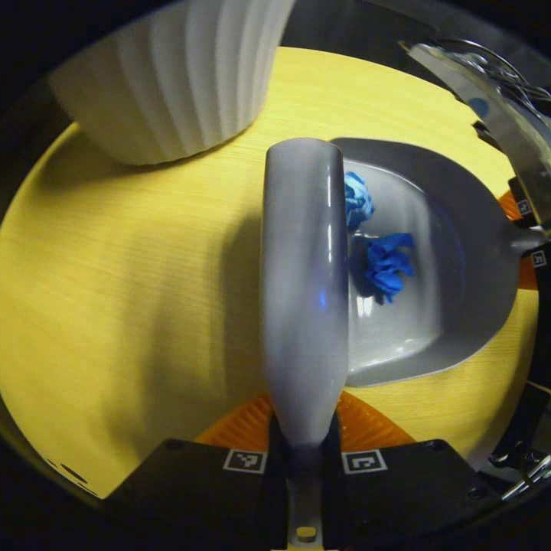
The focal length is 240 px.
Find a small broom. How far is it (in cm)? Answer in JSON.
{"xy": [304, 275], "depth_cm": 8.8}
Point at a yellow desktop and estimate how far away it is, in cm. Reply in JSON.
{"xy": [122, 307], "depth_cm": 15.7}
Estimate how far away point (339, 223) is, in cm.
9.5
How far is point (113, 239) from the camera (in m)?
0.166
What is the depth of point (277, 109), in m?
0.220
